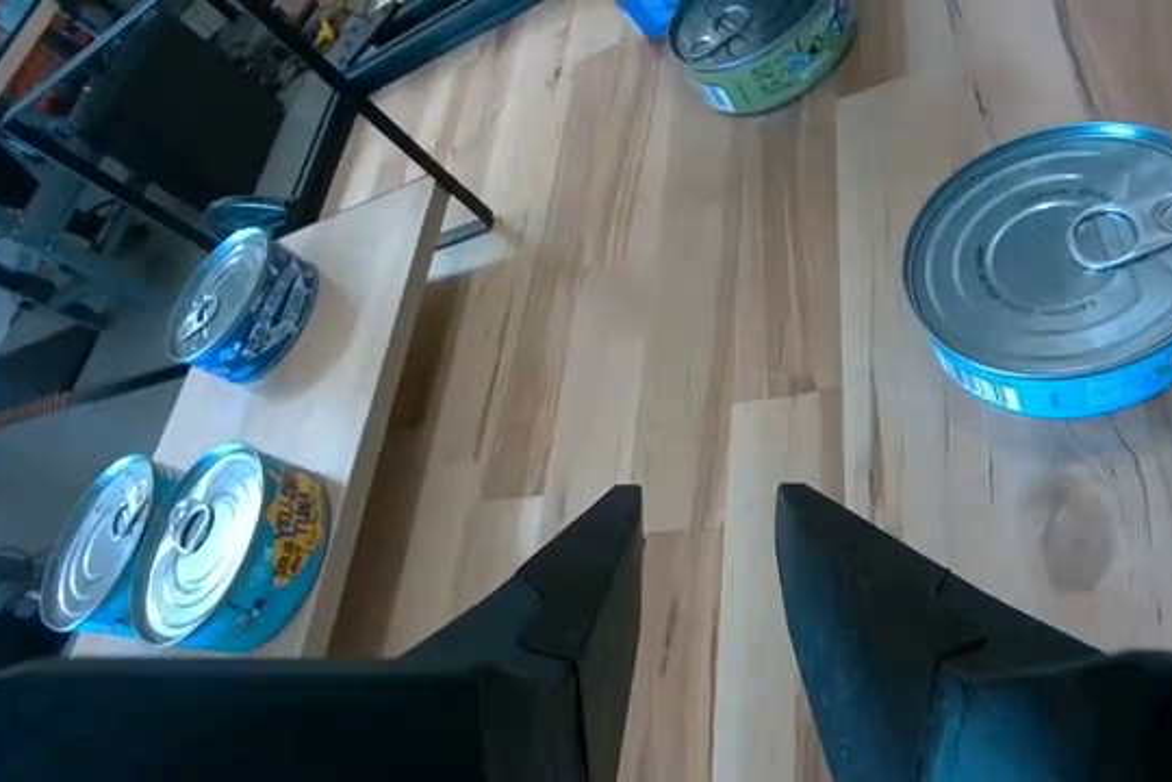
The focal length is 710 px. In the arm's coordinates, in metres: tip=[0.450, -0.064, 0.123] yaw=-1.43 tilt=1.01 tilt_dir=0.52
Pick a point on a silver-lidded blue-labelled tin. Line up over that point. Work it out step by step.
Silver-lidded blue-labelled tin: pixel (1075, 246)
Going straight down, the gripper lands at: (919, 663)
Error right in the image ≈ 0.072 m
Error up in the image ≈ 0.100 m
Image right, in the arm's axes = (cos(yaw), sin(yaw)) = (cos(-1.43), sin(-1.43)) = (0.140, -0.990)
Image up, in the arm's axes = (-sin(yaw), cos(yaw)) = (0.990, 0.140)
Move = error right × image right + error up × image up = 0.072 × (0.140, -0.990) + 0.100 × (0.990, 0.140) = (0.109, -0.057) m
Goal = tip + move = (0.450, -0.064) + (0.109, -0.057) = (0.559, -0.121) m
Length of the move = √(0.109² + (-0.057)²) = 0.123 m
Lined up already (within 0.02 m)? 0.123 ≥ 0.02, so no
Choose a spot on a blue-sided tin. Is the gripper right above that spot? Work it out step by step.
Blue-sided tin: pixel (237, 544)
Going straight down, the gripper lands at: (919, 663)
Error right in the image ≈ -0.235 m
Error up in the image ≈ 0.055 m
Image right, in the arm's axes = (cos(yaw), sin(yaw)) = (cos(-1.43), sin(-1.43)) = (0.140, -0.990)
Image up, in the arm's axes = (-sin(yaw), cos(yaw)) = (0.990, 0.140)
Move = error right × image right + error up × image up = -0.235 × (0.140, -0.990) + 0.055 × (0.990, 0.140) = (0.022, 0.240) m
Goal = tip + move = (0.450, -0.064) + (0.022, 0.240) = (0.472, 0.176) m
Length of the move = √(0.022² + 0.240²) = 0.241 m
Lined up (within 0.02 m)? 0.241 ≥ 0.02, so no
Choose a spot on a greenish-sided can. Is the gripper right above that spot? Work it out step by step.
Greenish-sided can: pixel (758, 46)
Going straight down, the gripper lands at: (919, 663)
Error right in the image ≈ -0.009 m
Error up in the image ≈ 0.252 m
Image right, in the arm's axes = (cos(yaw), sin(yaw)) = (cos(-1.43), sin(-1.43)) = (0.140, -0.990)
Image up, in the arm's axes = (-sin(yaw), cos(yaw)) = (0.990, 0.140)
Move = error right × image right + error up × image up = -0.009 × (0.140, -0.990) + 0.252 × (0.990, 0.140) = (0.248, 0.044) m
Goal = tip + move = (0.450, -0.064) + (0.248, 0.044) = (0.698, -0.020) m
Length of the move = √(0.248² + 0.044²) = 0.252 m
Lined up (within 0.02 m)? 0.252 ≥ 0.02, so no
